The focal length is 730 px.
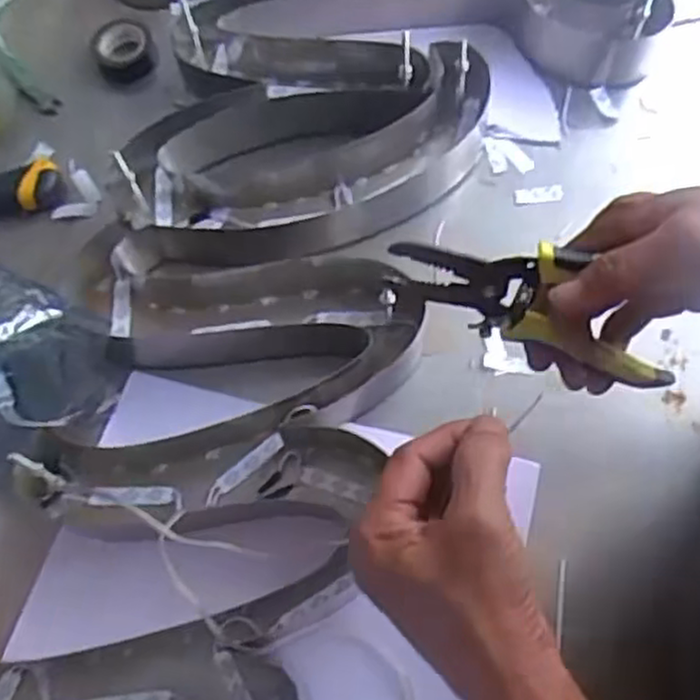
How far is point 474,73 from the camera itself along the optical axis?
61.2 centimetres

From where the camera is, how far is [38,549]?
56.4 centimetres

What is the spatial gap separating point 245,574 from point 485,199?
358mm

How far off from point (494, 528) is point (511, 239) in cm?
36.4

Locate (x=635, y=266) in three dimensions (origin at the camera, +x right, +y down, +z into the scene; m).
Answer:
(0.125, -0.037, 0.314)

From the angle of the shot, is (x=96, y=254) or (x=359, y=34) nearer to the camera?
(x=96, y=254)

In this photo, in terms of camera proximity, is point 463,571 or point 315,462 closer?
point 463,571

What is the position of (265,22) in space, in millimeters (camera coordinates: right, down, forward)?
(-76, -296, 668)

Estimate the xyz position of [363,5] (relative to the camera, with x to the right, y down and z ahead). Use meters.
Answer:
(0.012, -0.308, 0.659)

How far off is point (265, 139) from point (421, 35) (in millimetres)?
194

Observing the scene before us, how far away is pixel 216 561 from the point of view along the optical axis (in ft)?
1.485

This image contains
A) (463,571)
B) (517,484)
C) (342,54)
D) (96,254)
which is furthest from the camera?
(342,54)

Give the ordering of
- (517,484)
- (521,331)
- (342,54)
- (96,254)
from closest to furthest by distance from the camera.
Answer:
(521,331) → (517,484) → (96,254) → (342,54)

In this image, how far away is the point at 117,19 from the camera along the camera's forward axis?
2.281ft

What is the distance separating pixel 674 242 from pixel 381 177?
35.1cm

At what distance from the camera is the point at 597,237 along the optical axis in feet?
1.136

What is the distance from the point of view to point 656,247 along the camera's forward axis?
31.1 centimetres

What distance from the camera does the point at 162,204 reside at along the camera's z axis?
630mm

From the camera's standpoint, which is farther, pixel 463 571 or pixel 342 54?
pixel 342 54

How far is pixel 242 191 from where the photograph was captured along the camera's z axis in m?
0.631

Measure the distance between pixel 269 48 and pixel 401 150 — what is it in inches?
5.97

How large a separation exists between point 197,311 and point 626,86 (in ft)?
1.404

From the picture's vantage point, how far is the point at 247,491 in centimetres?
52.3
